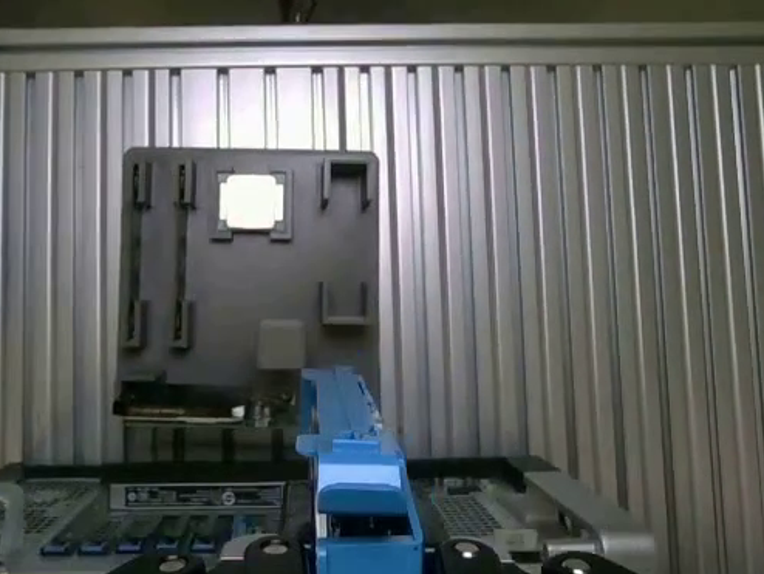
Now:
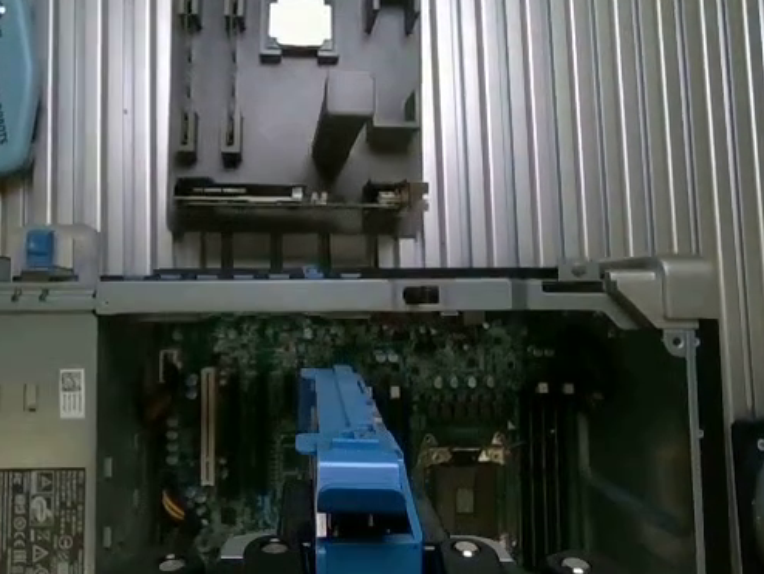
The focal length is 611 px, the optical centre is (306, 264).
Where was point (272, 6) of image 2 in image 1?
[223, 187]
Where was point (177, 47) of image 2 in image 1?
[126, 229]
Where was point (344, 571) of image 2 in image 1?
on the gripper
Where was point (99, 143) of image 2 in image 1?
[49, 326]
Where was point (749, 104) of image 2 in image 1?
[724, 271]
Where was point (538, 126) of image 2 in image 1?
[501, 300]
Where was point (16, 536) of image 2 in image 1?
out of view
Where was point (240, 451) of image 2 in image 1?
out of view
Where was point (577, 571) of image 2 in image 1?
on the gripper
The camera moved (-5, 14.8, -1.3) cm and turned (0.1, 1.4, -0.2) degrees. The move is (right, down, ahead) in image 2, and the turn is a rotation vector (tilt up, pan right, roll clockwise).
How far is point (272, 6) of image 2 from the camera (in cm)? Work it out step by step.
In image 1: (223, 187)
Lens distortion: small
Without the rotation = (223, 187) rotated by (-0.1, -1.4, 0.2) degrees = (208, 187)
Shift in y = 187 − 6 = 181 px
Pixels from centre = 187 − 264 = -77 px
Depth = (focal length × move down − pixels from centre × move ahead) ÷ shift = (611 × 14.8 − (-77) × (-1.3)) ÷ 181 = (9042.8 − 100.1) ÷ 181 = 8942.7 ÷ 181 = 49.4 cm
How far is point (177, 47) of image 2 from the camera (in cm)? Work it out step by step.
In image 1: (126, 229)
Lens distortion: small
Without the rotation = (126, 229) rotated by (-0.1, -1.4, 0.2) degrees = (110, 229)
Shift in y = 229 − 47 = 182 px
Pixels from centre = 229 − 264 = -35 px
Depth = (focal length × move down − pixels from centre × move ahead) ÷ shift = (611 × 14.8 − (-35) × (-1.3)) ÷ 182 = (9042.8 − 45.5) ÷ 182 = 8997.3 ÷ 182 = 49.4 cm
